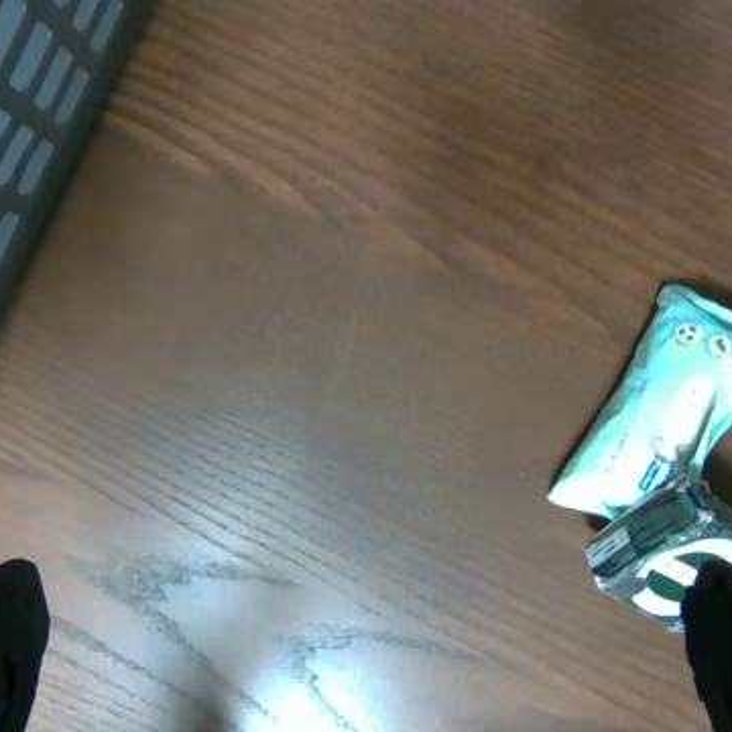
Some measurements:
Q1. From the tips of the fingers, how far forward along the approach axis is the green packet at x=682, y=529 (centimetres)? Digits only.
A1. 15.8

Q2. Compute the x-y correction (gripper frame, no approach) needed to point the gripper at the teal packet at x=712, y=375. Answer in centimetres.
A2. right by 16.8, then down by 6.7

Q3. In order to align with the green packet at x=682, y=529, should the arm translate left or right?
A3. right

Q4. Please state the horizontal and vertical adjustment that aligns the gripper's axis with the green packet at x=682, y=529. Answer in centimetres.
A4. right by 14.3, then down by 11.9

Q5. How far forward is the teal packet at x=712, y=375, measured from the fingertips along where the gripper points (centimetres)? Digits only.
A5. 20.7

